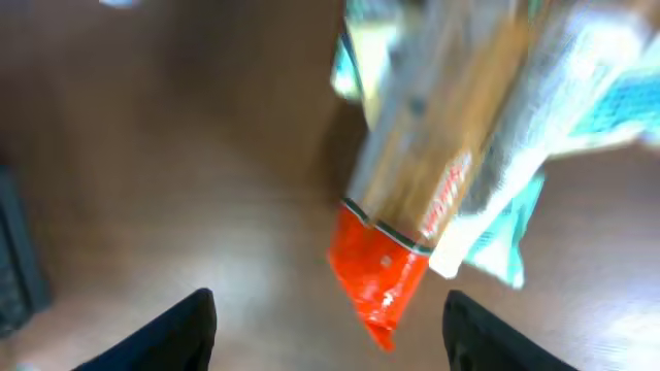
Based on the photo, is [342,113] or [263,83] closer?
[342,113]

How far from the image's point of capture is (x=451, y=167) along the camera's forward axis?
8.30 inches

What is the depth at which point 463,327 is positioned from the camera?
0.262 ft

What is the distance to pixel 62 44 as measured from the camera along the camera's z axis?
18.88 inches

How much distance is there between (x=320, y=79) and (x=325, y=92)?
12 millimetres

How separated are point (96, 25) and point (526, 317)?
587mm

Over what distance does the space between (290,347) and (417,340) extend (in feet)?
0.527

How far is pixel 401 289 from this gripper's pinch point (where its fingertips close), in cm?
15.5

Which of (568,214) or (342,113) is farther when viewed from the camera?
(342,113)

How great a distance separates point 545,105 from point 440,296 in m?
0.185

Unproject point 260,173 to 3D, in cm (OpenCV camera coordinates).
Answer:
(-7.2, -1.1, 36.3)

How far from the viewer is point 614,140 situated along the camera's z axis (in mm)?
211

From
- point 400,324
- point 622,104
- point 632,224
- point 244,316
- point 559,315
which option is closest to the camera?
point 622,104

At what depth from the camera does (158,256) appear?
484mm

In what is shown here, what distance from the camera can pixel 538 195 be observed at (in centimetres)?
24.7

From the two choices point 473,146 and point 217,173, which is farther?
point 217,173

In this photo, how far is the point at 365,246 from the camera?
24.3 cm

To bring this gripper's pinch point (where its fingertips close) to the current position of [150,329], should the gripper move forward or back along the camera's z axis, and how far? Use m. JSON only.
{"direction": "back", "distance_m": 0.026}

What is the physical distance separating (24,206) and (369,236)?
750 millimetres

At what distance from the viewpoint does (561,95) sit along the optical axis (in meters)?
0.183

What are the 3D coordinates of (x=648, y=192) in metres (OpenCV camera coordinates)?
(0.212, 0.005, 0.219)

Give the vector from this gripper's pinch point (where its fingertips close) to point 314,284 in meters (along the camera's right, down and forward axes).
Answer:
(-0.014, 0.075, 0.268)

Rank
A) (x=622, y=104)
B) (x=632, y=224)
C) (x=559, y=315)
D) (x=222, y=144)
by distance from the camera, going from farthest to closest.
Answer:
1. (x=222, y=144)
2. (x=559, y=315)
3. (x=632, y=224)
4. (x=622, y=104)

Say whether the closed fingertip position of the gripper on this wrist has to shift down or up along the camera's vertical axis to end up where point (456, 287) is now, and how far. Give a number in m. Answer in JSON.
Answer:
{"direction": "down", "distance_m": 0.055}

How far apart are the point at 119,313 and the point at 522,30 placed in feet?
2.248

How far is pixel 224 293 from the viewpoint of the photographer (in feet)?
1.428

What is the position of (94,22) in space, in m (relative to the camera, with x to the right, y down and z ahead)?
(-0.306, -0.214, 0.436)
